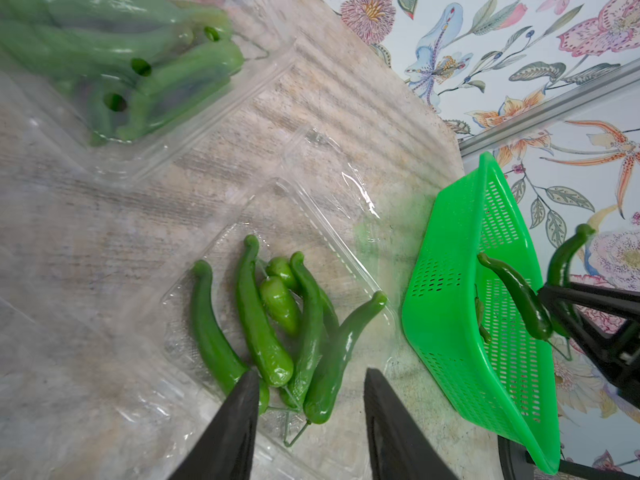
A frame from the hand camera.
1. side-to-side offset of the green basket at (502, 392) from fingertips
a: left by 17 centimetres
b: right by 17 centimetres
b: right by 17 centimetres
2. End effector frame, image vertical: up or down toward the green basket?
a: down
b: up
a: down
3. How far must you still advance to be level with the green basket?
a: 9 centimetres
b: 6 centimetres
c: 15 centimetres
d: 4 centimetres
a: 9 centimetres
